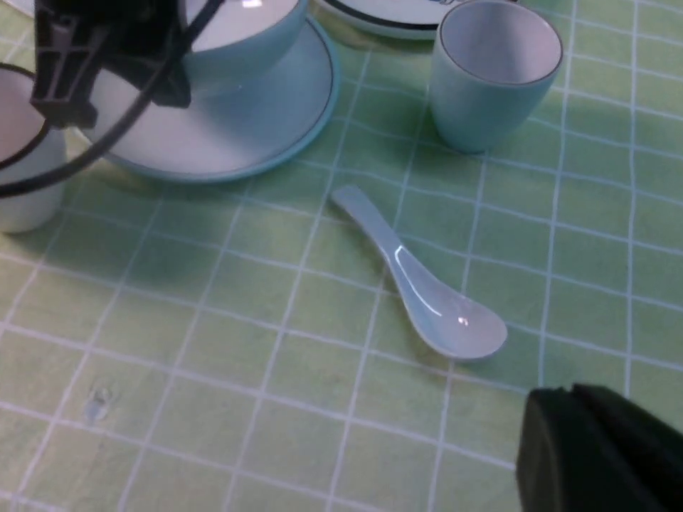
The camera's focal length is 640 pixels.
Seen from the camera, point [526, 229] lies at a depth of 40.8 cm.
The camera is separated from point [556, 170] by 43.4 cm.
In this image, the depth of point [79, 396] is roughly 33.2 cm.
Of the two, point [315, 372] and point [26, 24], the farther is point [26, 24].
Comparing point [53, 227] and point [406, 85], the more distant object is point [406, 85].
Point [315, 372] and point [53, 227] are 17.8 cm apart.
